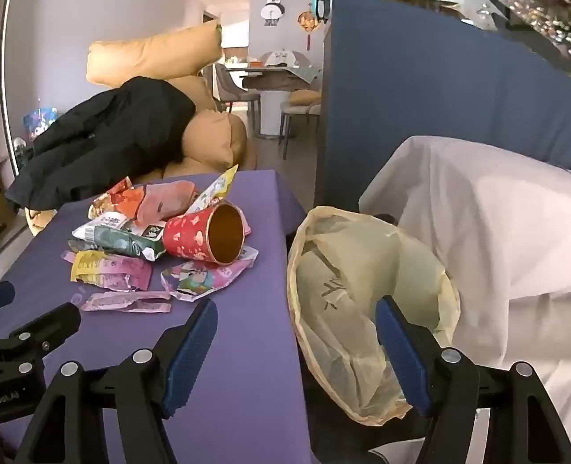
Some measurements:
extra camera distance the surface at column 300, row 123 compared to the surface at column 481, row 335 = 291.7 cm.
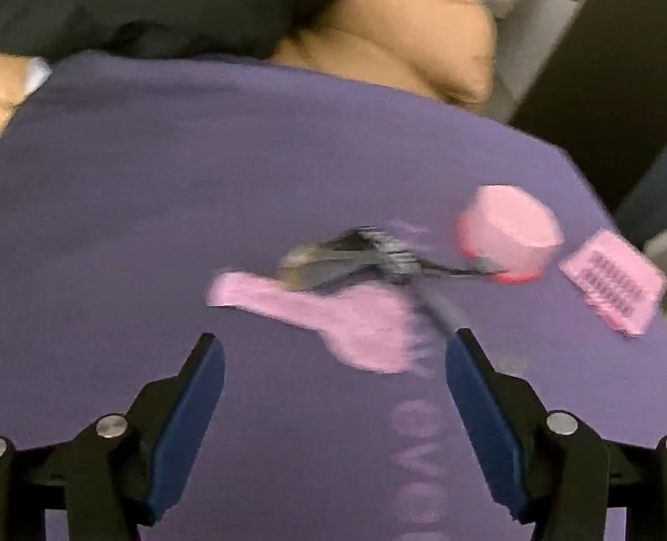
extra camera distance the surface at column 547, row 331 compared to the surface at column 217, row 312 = 5.6 cm.
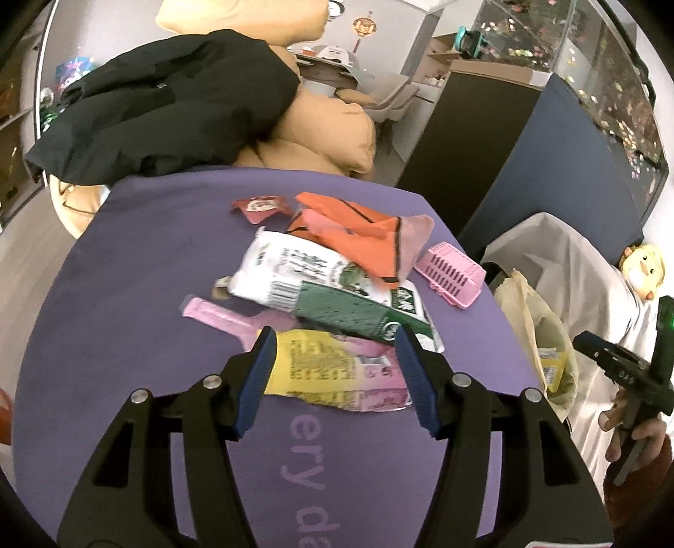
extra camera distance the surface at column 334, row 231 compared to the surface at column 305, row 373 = 6.5 cm.
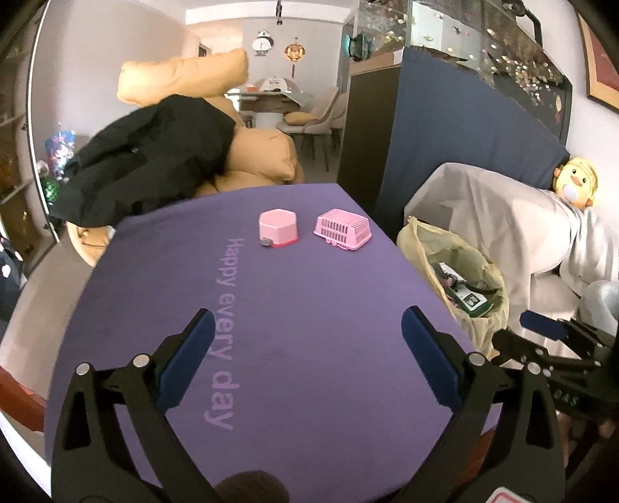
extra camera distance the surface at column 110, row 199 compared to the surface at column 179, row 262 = 6.4 cm.
